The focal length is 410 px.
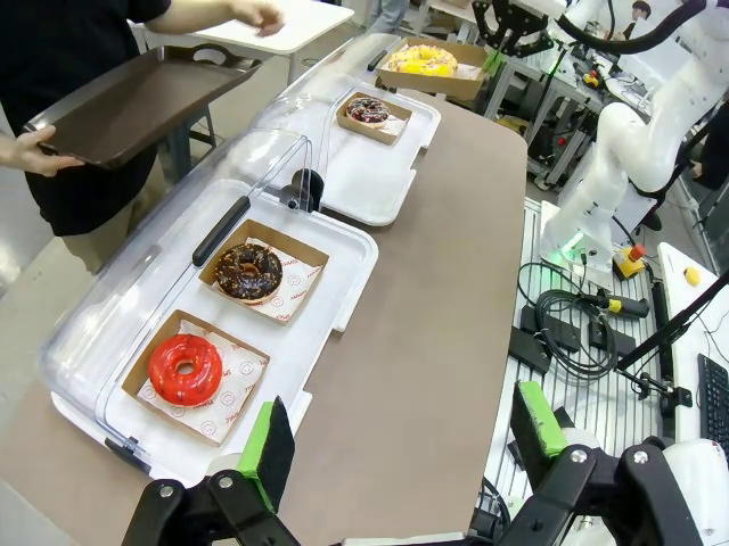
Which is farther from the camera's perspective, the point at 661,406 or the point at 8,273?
the point at 8,273

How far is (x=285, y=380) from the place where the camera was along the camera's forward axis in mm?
499

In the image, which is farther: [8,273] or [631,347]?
[8,273]

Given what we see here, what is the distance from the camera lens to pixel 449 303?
63.9 centimetres

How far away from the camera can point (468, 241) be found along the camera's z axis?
730 millimetres

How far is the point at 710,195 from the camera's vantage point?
101.62 inches

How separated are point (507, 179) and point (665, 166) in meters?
0.361

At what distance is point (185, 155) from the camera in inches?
65.14

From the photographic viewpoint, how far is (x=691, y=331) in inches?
32.53

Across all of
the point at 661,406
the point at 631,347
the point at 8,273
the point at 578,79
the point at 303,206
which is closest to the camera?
the point at 303,206

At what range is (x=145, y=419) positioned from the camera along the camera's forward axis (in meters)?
0.425

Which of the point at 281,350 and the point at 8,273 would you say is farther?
the point at 8,273

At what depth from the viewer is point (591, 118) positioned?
6.790ft

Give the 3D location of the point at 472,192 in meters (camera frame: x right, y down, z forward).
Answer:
(0.223, -0.174, 0.816)

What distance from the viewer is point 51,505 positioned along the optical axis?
0.338 metres

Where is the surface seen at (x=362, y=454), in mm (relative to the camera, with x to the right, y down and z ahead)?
(-1, 217, 477)

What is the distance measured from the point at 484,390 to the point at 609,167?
619mm

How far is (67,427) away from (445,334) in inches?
21.37

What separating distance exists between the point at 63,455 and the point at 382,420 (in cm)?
41.6

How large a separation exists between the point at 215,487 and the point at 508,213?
808 mm

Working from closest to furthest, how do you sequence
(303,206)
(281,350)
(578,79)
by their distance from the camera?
1. (281,350)
2. (303,206)
3. (578,79)

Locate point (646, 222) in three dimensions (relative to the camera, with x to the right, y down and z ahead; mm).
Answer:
(1977, -388, 2399)

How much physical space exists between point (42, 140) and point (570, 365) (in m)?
0.976
